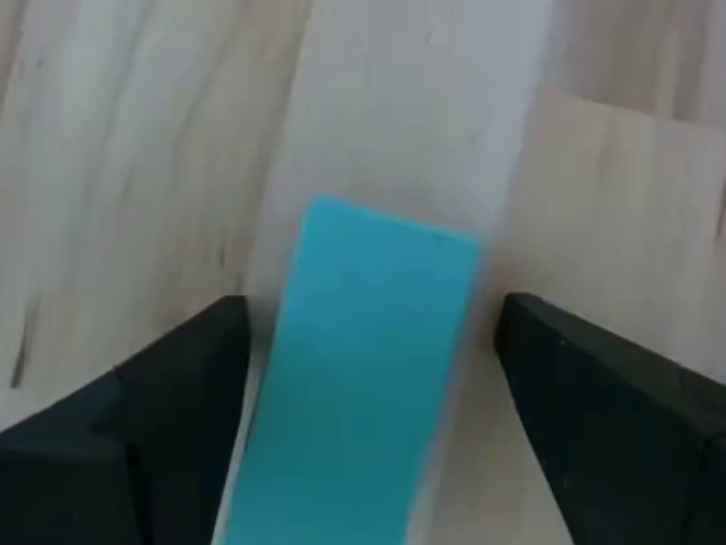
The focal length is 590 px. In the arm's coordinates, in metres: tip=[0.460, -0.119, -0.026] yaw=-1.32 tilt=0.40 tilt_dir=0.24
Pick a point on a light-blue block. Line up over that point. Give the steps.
Light-blue block: pixel (354, 364)
Where the gripper would land: (383, 320)
Error right in the image ≈ -0.008 m
Error up in the image ≈ -0.001 m
Image right, in the arm's axes = (cos(yaw), sin(yaw)) = (cos(-1.32), sin(-1.32)) = (0.248, -0.969)
Image up, in the arm's axes = (-sin(yaw), cos(yaw)) = (0.969, 0.248)
Move = error right × image right + error up × image up = -0.008 × (0.248, -0.969) + (-0.001) × (0.969, 0.248) = (-0.003, 0.008) m
Target = tip + move = (0.460, -0.119) + (-0.003, 0.008) = (0.457, -0.111) m
Distance to move = √((-0.003)² + 0.008²) = 0.009 m
Already lined up (within 0.02 m)? 0.009 < 0.02, so yes
